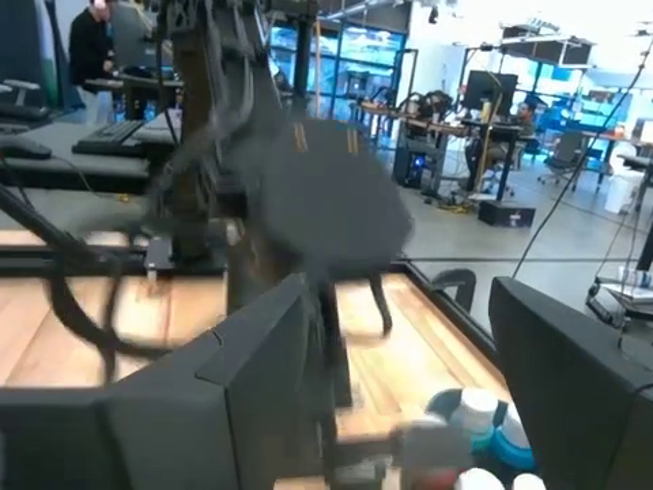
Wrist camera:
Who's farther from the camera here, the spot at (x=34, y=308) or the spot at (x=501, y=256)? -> The spot at (x=501, y=256) lies farther out.
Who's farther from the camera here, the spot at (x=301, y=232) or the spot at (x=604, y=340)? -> The spot at (x=301, y=232) lies farther out.
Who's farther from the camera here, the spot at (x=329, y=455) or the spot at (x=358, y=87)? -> The spot at (x=358, y=87) lies farther out.
